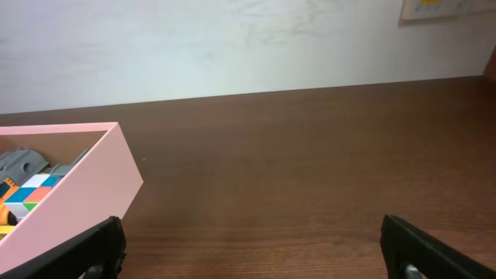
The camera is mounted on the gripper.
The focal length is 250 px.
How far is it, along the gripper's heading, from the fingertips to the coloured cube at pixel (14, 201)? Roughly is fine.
roughly 16 cm

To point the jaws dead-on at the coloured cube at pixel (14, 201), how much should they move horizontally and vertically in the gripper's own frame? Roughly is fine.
27 cm to the left and 11 cm down

